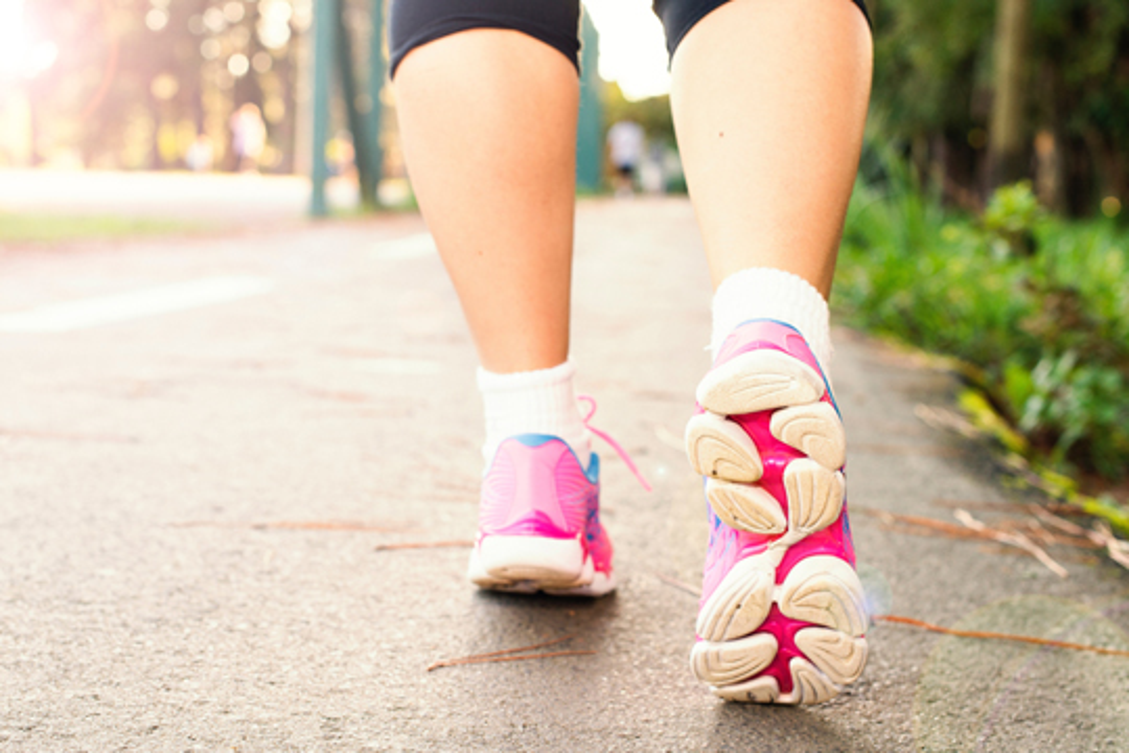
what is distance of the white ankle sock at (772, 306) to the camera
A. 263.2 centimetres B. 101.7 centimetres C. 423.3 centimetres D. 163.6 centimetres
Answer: B
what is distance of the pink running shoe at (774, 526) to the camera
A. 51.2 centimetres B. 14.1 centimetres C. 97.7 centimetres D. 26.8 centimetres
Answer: C
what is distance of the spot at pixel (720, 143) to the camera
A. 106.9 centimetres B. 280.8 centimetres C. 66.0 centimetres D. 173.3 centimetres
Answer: A
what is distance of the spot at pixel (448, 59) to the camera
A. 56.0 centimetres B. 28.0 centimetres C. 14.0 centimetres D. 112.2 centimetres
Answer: D
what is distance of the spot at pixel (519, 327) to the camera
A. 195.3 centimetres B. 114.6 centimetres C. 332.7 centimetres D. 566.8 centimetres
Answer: B
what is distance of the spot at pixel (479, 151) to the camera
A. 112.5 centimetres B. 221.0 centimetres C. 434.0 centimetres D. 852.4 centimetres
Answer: A
